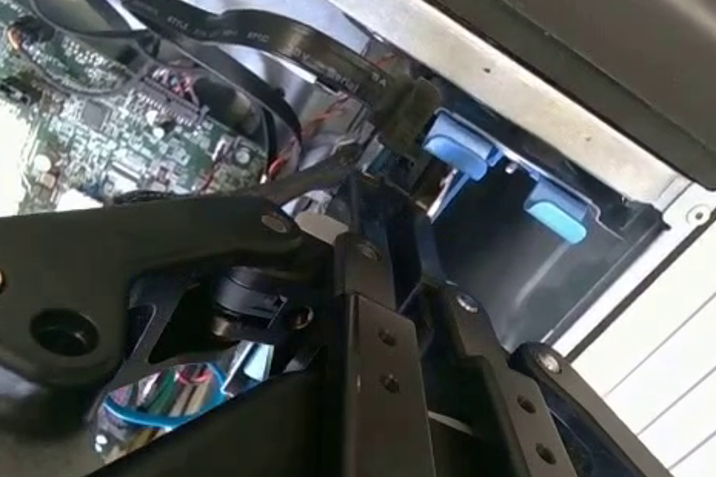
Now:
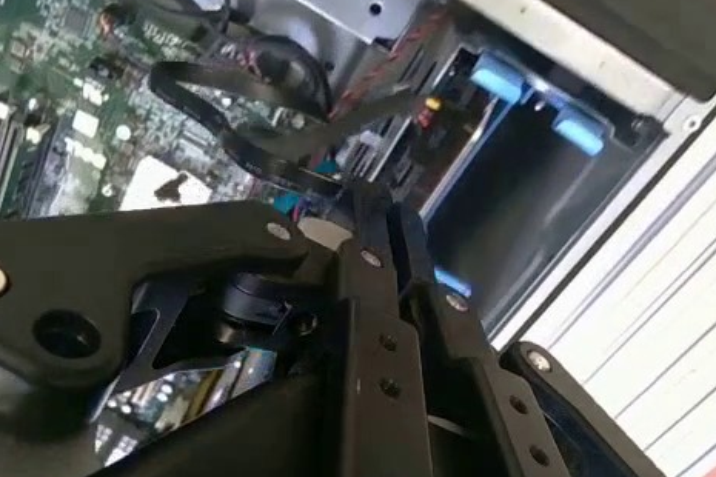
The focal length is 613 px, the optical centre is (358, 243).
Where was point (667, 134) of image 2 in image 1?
[667, 226]
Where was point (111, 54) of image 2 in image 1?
[26, 74]
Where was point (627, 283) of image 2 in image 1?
[607, 338]
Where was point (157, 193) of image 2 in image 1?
hidden
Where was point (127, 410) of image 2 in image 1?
hidden
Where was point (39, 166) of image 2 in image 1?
out of view
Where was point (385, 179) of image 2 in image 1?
hidden
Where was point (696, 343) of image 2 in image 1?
[680, 402]
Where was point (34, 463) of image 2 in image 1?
on the gripper
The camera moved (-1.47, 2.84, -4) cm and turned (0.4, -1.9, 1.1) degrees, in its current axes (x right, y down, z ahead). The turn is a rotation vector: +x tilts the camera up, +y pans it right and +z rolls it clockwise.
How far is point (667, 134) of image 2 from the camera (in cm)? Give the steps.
In image 1: (667, 226)
Lens distortion: small
Without the rotation = (667, 226) rotated by (-0.4, 1.9, -1.1) degrees = (693, 224)
Disparity in y = 224 - 134 = 90 px
Pixels from centre = 224 - 243 = -19 px
Depth = (focal length × move down - pixels from centre × move ahead) / disparity = (613 × 2.84 - (-19) × (-4)) / 90 = (1740.92 - 76) / 90 = 1664.92 / 90 = 18.5 cm
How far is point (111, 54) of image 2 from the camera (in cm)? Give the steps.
In image 1: (26, 74)
Lens distortion: small
Without the rotation = (26, 74) rotated by (-0.4, 1.9, -1.1) degrees = (49, 88)
Disparity in x = 49 - 111 = -62 px
Pixels from centre = 49 - 358 = -309 px
Depth = (focal length × move right - pixels from centre × move ahead) / disparity = (613 × (-1.47) - (-309) × (-4)) / (-62) = (-901.11 - 1236) / (-62) = -2137.11 / (-62) = 34.5 cm
